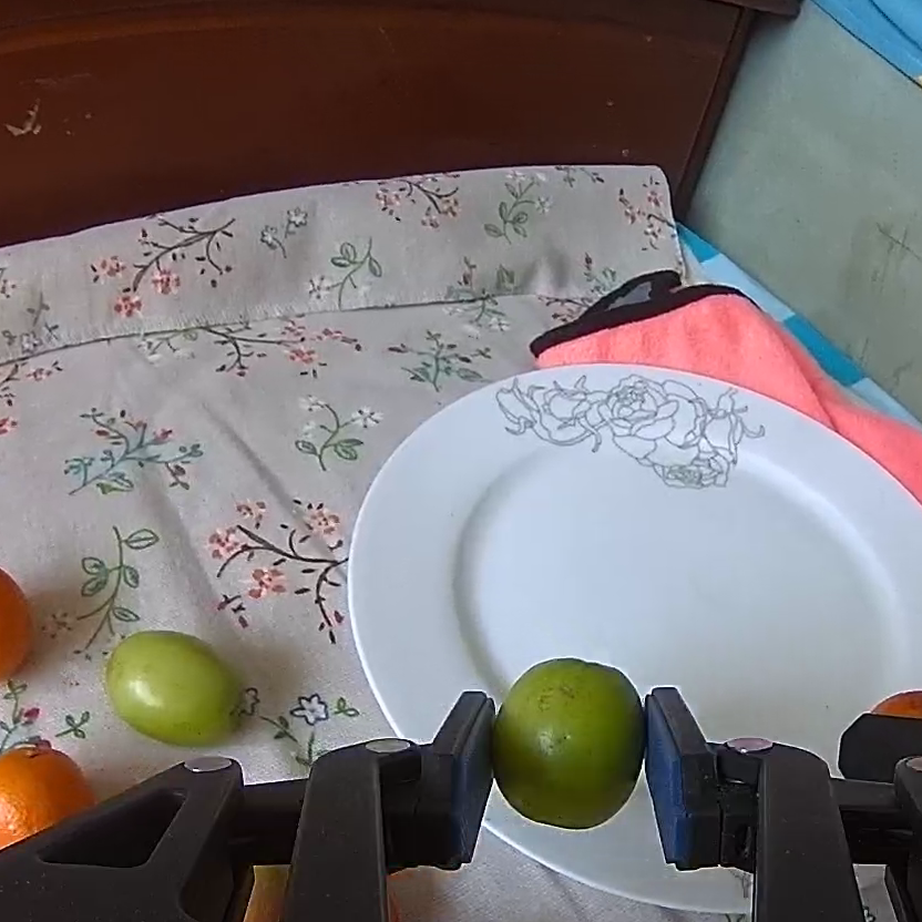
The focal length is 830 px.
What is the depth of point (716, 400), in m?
0.311
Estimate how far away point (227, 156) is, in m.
0.315
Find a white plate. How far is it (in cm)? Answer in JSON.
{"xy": [670, 528], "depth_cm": 27.4}
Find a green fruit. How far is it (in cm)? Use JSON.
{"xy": [565, 748], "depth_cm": 13.4}
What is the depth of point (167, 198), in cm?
31.2
